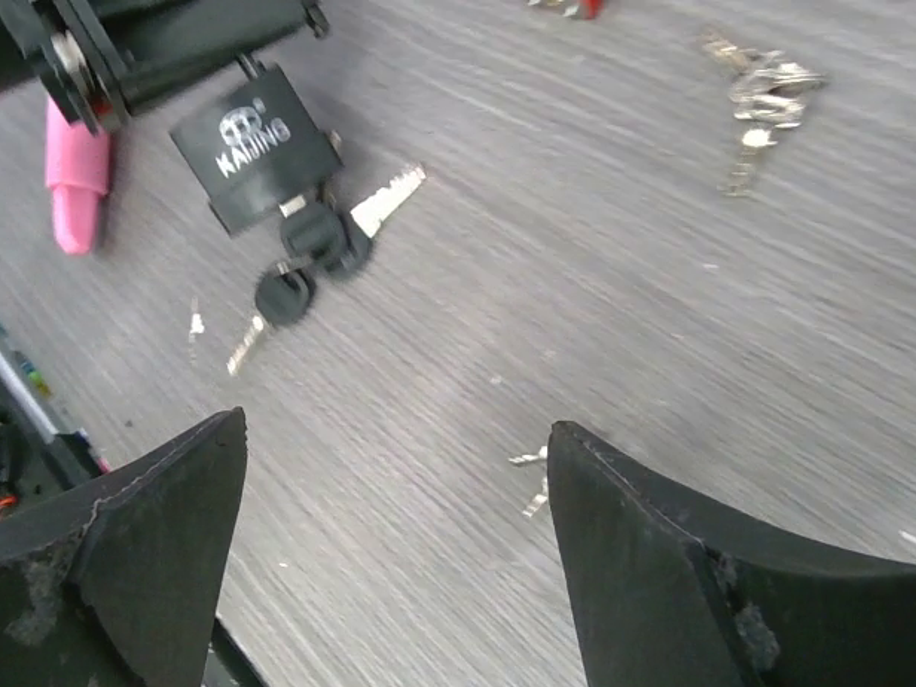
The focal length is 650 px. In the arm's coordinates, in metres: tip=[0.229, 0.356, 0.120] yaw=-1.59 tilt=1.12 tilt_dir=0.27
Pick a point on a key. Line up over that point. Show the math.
Key: pixel (759, 140)
Spot straight below the gripper: (536, 444)
Error right in the image: about 0.081 m
Error up in the image: about 0.100 m
Image right, in the arm's axes = (cos(yaw), sin(yaw)) = (cos(-1.59), sin(-1.59)) = (-0.019, -1.000)
Image up, in the arm's axes = (-sin(yaw), cos(yaw)) = (1.000, -0.019)
Move = error right * image right + error up * image up = 0.081 * (-0.019, -1.000) + 0.100 * (1.000, -0.019) = (0.098, -0.083) m
Target = tip + move = (0.229, 0.356) + (0.098, -0.083) = (0.327, 0.273) m
Length of the move = sqrt(0.098^2 + (-0.083)^2) = 0.128 m
Lined up before moving (within 0.02 m)? 0.128 >= 0.02, so no
